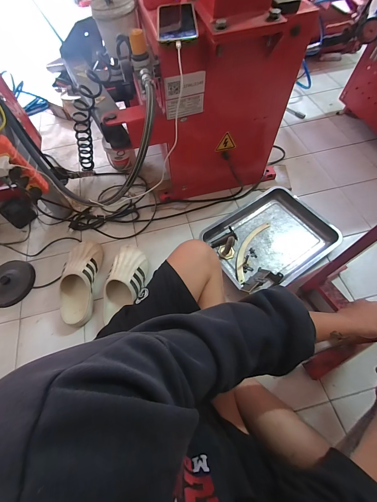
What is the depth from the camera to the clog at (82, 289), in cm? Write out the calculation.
Edge pixels: (87, 241), (70, 326)
Physical span across the view: about 27.8 cm
Apparent span = sqrt((87 - 70)^2 + (326 - 241)^2) = 87 px
Focal length: about 230 px
Distance from the camera = focal length * physical span / apparent span = 230 * 27.8 / 87 = 73.5 cm
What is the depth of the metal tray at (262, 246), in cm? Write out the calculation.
Edge pixels: (227, 277), (317, 213)
Physical span across the view: about 37.3 cm
Apparent span = sqrt((317 - 227)^2 + (277 - 213)^2) = 110 px
Distance from the camera = focal length * physical span / apparent span = 230 * 37.3 / 110 = 78.0 cm
